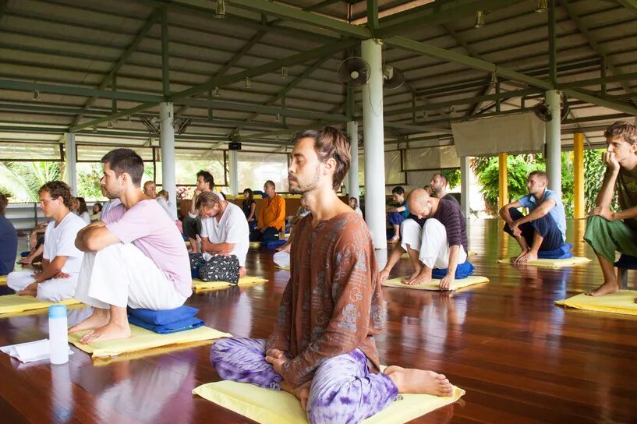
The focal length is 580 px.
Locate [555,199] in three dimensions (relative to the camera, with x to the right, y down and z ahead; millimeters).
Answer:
(2131, -104, 5406)

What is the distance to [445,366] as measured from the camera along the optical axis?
7.89ft

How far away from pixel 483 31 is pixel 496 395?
1093 cm

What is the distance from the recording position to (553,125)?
11.6 meters

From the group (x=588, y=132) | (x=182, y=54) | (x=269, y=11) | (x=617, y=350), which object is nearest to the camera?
(x=617, y=350)

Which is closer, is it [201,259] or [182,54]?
[201,259]

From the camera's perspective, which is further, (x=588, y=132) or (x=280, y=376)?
(x=588, y=132)

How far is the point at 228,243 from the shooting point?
5011 millimetres

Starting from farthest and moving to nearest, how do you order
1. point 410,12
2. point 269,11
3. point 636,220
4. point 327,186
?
point 410,12 > point 269,11 > point 636,220 > point 327,186

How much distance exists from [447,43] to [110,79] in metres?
6.87

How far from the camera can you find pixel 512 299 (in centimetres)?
392

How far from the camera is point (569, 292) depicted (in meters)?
4.11

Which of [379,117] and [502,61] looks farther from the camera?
[502,61]

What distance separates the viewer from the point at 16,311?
11.8 feet

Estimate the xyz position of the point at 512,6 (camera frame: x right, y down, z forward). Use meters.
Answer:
(3.42, -3.63, 10.73)

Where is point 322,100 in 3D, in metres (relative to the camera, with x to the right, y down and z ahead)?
(0.09, -2.83, 14.98)

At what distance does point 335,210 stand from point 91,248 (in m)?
1.31

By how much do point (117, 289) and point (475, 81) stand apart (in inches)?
500

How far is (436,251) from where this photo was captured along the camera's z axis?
4.48 m

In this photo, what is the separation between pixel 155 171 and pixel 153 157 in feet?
1.71

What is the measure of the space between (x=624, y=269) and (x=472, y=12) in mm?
4055

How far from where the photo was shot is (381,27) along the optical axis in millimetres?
7537

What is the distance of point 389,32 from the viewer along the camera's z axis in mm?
7449
